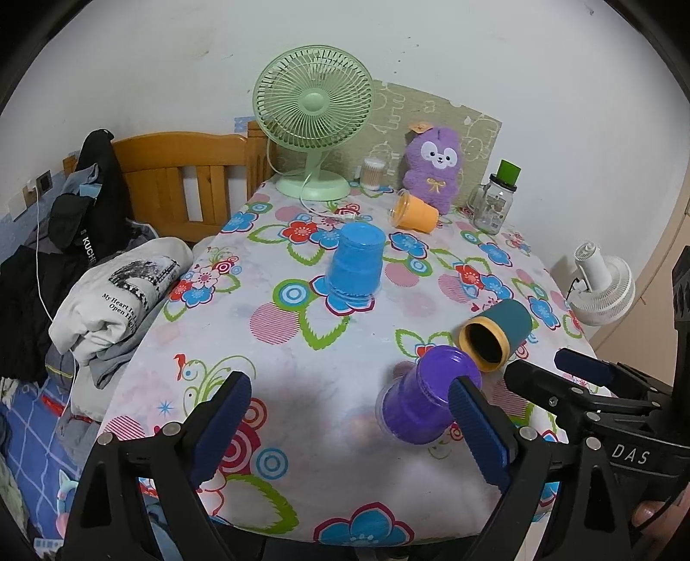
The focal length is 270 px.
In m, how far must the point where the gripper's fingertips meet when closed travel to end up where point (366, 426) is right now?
0.122

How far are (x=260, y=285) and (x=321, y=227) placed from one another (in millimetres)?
177

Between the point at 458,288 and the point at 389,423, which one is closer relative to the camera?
the point at 389,423

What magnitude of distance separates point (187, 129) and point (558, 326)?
1009 mm

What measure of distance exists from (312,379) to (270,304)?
0.359ft

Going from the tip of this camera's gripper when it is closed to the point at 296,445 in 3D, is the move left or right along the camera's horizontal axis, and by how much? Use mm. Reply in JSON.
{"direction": "left", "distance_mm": 43}

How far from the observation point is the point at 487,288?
1.328 ft

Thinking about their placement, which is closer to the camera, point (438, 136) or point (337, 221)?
point (337, 221)

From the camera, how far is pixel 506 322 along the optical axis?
26.7 centimetres

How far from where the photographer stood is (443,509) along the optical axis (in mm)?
166

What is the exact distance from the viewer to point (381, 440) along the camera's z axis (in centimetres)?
21.3

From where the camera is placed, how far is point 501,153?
0.555m

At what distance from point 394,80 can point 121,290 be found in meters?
0.737

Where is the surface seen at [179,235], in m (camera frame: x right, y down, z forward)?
(-0.561, -0.218, 0.741)

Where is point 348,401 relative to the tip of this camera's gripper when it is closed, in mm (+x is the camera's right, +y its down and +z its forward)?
(1, 60, 107)

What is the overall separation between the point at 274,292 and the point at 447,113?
0.601m

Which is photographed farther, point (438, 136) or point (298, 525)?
point (438, 136)

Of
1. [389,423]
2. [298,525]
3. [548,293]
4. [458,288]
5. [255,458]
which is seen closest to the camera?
[298,525]

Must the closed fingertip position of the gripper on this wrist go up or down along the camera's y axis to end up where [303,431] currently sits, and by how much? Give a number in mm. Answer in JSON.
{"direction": "down", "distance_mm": 79}

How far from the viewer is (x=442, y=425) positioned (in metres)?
0.184

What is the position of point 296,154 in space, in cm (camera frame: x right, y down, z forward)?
(-13.2, -38.6, 61.6)

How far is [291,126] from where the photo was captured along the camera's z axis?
1.271 feet

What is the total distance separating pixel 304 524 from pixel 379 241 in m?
0.291

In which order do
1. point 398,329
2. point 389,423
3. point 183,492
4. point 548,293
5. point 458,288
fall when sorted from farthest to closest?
point 548,293
point 458,288
point 398,329
point 389,423
point 183,492

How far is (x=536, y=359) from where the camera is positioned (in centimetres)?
30.7

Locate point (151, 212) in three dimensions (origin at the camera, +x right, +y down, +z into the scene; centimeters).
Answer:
(-67.3, -30.2, 69.0)

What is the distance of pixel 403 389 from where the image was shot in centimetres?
20.0
